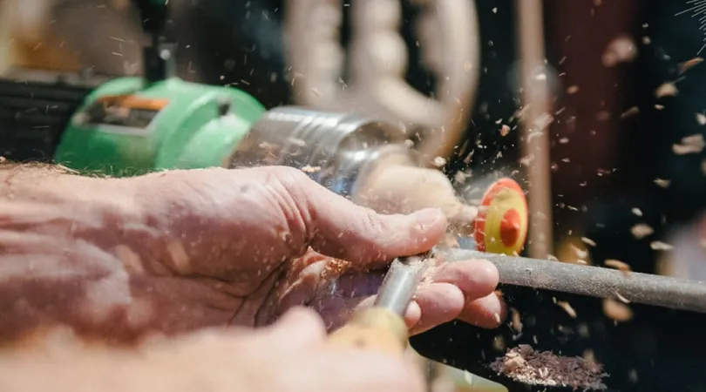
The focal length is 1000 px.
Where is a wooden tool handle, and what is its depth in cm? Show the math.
Location: (373, 332)
Endpoints: (329, 335), (407, 331)
Span in the image = sqrt((407 - 329)**2 + (335 - 331)**2) = 78 px
Physical span ~ 2.9 cm
Depth = focal length * physical span / span in the image = 1000 * 2.9 / 78 = 37.2 cm
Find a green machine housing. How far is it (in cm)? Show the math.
Location: (156, 126)
Endpoints: (60, 140), (264, 111)
Span in the image = sqrt((264 - 60)**2 + (140 - 111)**2) = 206 px
Physical span ~ 13.4 cm
Depth = focal length * physical span / span in the image = 1000 * 13.4 / 206 = 65.0 cm
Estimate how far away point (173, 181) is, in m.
0.480
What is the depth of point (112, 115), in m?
0.655
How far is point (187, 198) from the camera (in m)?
0.470
